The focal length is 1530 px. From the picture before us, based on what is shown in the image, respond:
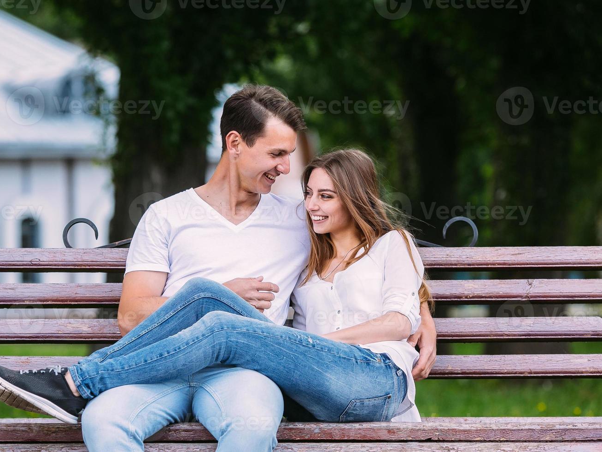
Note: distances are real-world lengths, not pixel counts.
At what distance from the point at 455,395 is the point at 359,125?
11870 mm

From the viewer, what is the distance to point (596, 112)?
14365mm

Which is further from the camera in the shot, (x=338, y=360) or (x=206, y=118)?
(x=206, y=118)

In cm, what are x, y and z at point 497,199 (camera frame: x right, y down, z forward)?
(187, -25, 1455)

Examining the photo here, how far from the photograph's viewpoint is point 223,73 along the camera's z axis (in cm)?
1187

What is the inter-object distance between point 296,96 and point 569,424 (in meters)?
21.1

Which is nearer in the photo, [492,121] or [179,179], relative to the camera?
[179,179]

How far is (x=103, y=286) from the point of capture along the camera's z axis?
6.44 metres

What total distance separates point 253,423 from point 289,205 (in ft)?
6.60

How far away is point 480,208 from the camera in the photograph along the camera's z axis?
17.3 m

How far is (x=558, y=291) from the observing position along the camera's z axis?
637 cm

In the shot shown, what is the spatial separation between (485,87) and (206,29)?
6.45 metres

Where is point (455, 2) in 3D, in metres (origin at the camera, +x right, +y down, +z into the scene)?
(1.42, -2.06, 14.16)

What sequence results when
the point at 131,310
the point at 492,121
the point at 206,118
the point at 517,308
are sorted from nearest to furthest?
the point at 131,310 → the point at 517,308 → the point at 206,118 → the point at 492,121

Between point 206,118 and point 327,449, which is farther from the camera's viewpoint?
point 206,118

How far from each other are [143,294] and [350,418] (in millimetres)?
1152

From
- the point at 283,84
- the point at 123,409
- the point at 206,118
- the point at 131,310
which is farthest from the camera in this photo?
the point at 283,84

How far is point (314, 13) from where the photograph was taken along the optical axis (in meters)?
13.6

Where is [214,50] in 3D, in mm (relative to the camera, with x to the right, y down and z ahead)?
(-657, -1333, 11641)

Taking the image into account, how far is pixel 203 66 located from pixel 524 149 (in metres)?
3.76

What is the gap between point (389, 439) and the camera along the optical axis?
201 inches

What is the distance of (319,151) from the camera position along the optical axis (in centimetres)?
668

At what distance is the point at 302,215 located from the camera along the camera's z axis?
666 centimetres
